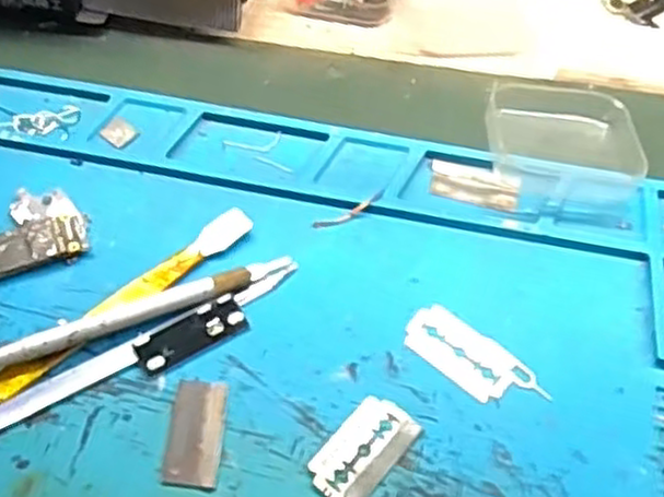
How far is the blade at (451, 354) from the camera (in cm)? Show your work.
Opposite edges: (412, 316), (508, 387)
Actual size ≈ 4.6 cm
Apparent size = √((508 - 412)² + (387 - 316)²) = 119 px
Focal length ≈ 810 px
Distance = focal length × actual size / apparent size = 810 × 4.6 / 119 = 31.3 cm
